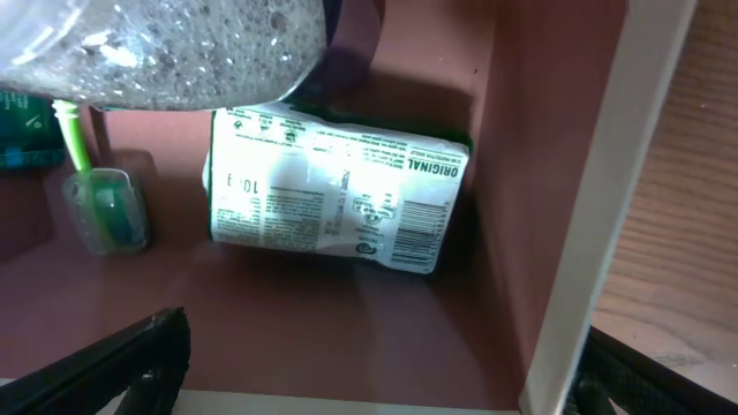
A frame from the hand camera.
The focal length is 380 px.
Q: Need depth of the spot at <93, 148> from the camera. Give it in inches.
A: about 6.2 inches
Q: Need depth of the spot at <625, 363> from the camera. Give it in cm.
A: about 6.8 centimetres
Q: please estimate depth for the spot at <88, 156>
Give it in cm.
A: about 15.4 centimetres
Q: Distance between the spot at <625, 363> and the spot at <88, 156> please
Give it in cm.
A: about 19.1 centimetres
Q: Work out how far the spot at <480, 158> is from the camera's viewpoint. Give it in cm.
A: about 14.9 centimetres
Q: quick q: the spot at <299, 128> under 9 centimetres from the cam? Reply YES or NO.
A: NO
